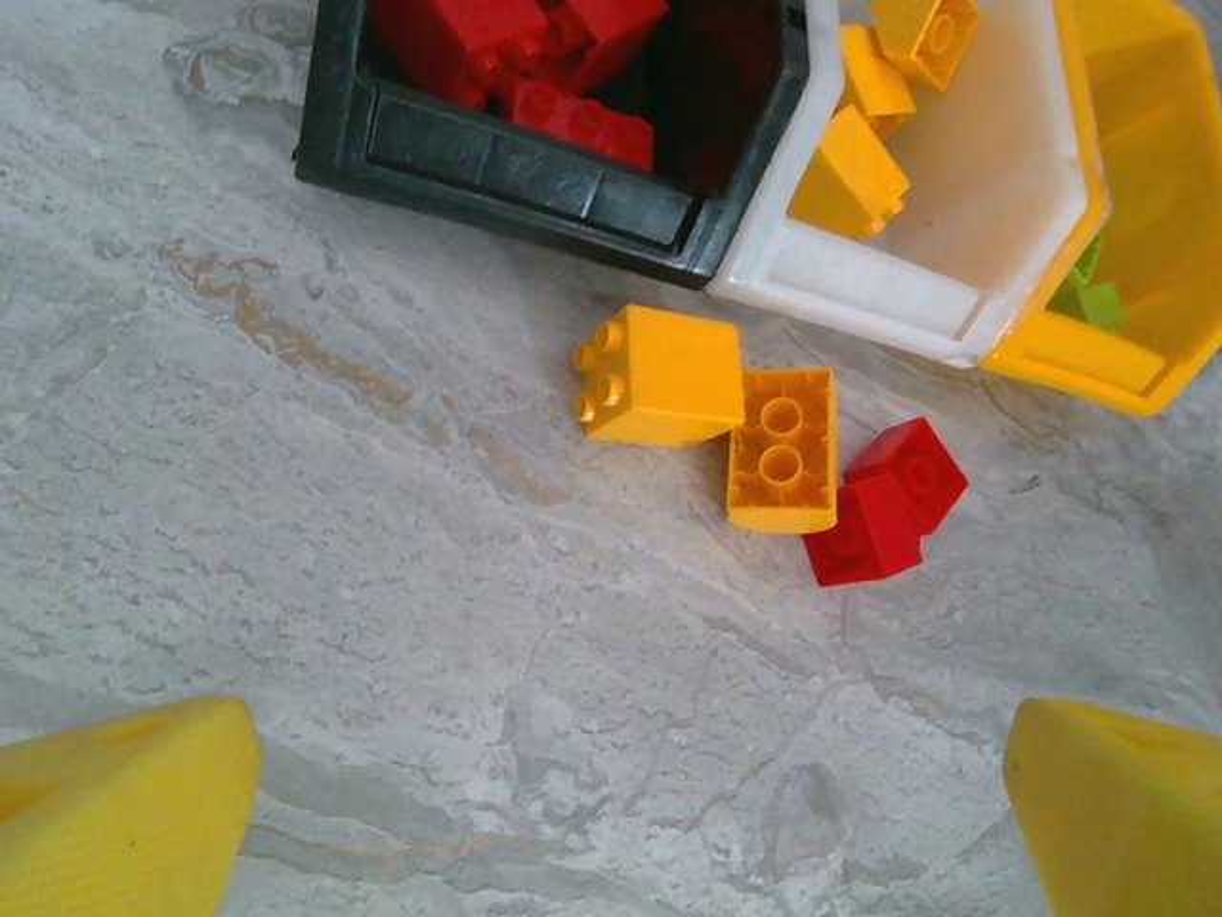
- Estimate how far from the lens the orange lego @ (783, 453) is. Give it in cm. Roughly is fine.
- 24 centimetres
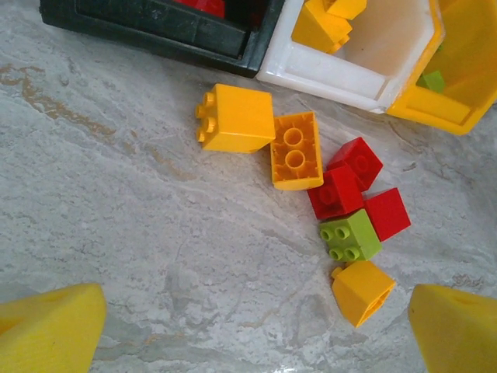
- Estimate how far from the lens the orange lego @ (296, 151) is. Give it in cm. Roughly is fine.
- 20 centimetres
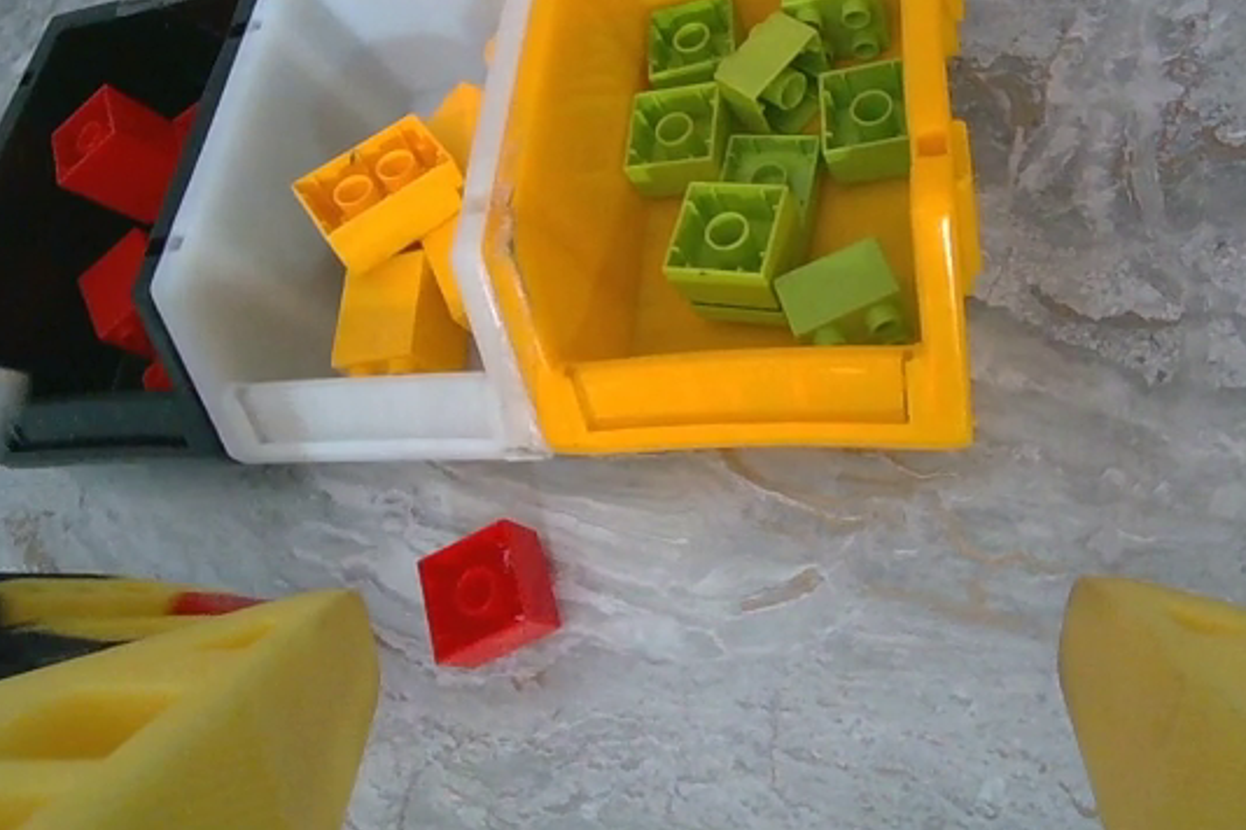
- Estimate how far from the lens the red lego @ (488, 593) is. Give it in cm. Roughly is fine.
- 26 centimetres
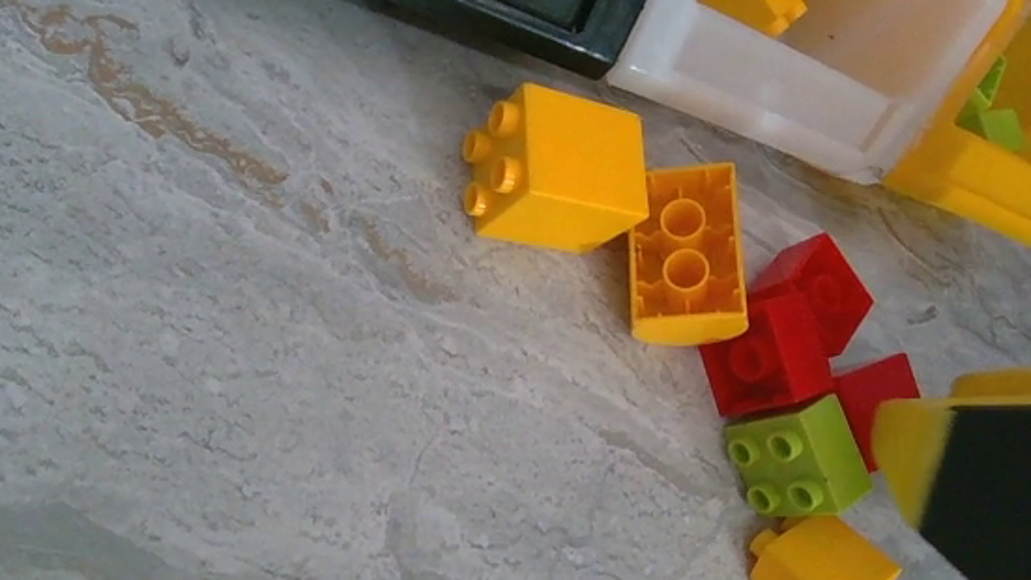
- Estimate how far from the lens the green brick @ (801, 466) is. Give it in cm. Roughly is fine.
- 22 centimetres
